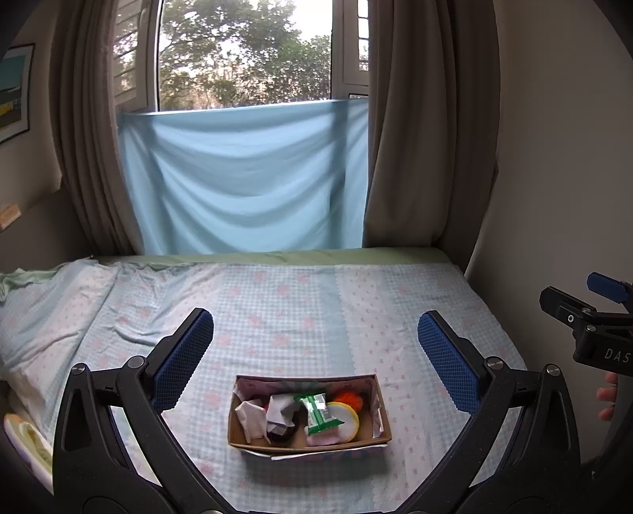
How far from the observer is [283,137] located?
1.005 metres

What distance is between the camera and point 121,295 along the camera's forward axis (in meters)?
0.753

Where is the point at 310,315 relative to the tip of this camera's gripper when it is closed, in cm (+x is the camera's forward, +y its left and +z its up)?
(62.3, 2.1, -19.8)

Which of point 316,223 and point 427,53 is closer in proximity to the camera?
point 427,53

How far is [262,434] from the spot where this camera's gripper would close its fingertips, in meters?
0.500

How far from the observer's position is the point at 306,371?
0.587 meters

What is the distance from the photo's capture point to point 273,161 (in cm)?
105.7

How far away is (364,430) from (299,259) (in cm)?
69.7

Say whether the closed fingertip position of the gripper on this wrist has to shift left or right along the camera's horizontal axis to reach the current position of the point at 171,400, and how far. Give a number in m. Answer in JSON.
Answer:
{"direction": "left", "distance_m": 0.058}

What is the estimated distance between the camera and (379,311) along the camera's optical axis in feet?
2.494

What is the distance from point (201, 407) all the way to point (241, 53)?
132.5cm

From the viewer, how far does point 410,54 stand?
2.116ft

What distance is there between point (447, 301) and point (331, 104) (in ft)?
3.052

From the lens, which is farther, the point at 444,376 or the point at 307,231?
the point at 307,231

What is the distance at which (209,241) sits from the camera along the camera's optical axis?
1.242 metres

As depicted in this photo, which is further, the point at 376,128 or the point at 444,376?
the point at 376,128

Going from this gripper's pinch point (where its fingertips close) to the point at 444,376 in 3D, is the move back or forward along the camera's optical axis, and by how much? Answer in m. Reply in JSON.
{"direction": "back", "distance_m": 0.047}

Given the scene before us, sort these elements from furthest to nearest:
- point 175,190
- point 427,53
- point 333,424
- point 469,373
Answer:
point 175,190 → point 427,53 → point 333,424 → point 469,373

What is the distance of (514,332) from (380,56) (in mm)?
1196

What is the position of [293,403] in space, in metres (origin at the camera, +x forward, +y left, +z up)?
(0.457, 0.053, -0.360)

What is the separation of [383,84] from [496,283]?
947 mm

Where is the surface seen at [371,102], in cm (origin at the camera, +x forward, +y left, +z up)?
(82.4, -21.2, 54.5)

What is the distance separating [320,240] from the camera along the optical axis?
129.7cm

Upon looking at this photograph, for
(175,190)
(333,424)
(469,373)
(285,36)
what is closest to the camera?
(469,373)

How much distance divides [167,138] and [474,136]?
139.1 centimetres

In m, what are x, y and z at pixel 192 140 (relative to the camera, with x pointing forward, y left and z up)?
(0.959, 0.576, 0.474)

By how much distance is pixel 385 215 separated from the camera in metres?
1.004
